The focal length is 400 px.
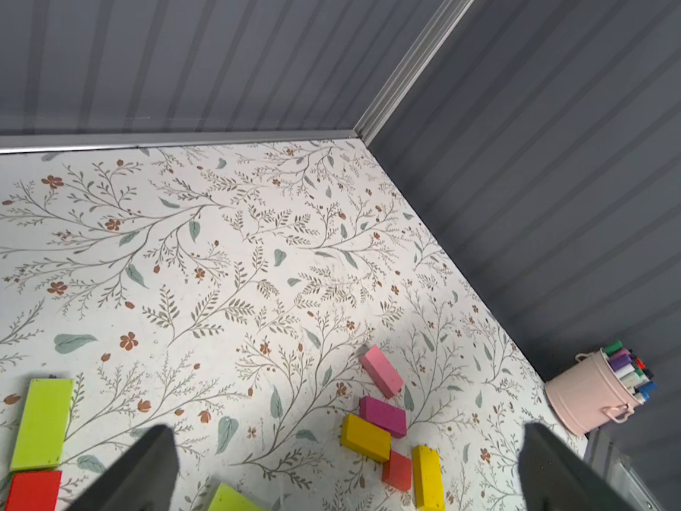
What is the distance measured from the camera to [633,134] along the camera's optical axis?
24.57 inches

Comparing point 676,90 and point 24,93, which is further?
point 676,90

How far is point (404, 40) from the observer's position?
771 millimetres

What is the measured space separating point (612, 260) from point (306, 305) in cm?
53.9

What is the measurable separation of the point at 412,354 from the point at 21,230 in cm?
49.4

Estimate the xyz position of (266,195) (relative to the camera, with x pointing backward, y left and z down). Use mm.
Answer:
(-618, 115, -89)

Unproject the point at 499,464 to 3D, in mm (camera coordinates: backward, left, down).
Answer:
(-579, -220, 269)

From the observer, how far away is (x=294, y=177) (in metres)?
0.681

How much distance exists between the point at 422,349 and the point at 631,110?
491 mm

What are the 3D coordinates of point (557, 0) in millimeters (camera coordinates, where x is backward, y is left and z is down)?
(-642, -371, -408)

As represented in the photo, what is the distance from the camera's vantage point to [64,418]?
32.7 centimetres

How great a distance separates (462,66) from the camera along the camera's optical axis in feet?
2.527

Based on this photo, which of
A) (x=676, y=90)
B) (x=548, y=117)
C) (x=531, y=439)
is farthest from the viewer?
(x=548, y=117)

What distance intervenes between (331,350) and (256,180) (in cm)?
27.1

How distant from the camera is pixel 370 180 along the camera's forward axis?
2.673ft

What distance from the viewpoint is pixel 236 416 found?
0.415m

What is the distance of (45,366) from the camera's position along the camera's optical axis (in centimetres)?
35.0

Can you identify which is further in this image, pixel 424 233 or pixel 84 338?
pixel 424 233

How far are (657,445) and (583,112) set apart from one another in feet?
1.820

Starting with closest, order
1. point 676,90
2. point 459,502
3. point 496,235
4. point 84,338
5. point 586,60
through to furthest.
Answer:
point 84,338
point 459,502
point 676,90
point 586,60
point 496,235

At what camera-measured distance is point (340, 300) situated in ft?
1.911

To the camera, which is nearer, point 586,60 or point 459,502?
point 459,502

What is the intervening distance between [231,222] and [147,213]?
0.106 meters
